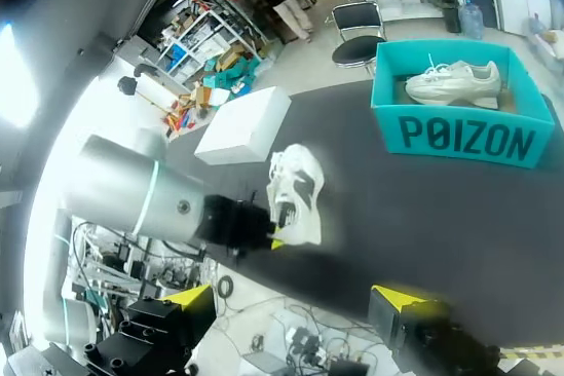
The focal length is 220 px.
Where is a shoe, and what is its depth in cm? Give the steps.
Location: (297, 193)
Edges: (267, 194), (318, 194)
Apparent size = 318 − 267 = 51 px
Real size ≈ 11.8 cm
Depth = focal length × real size / apparent size = 220 × 11.8 / 51 = 50.9 cm
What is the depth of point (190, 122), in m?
3.647
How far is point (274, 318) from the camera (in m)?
1.299
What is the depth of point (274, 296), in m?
1.399
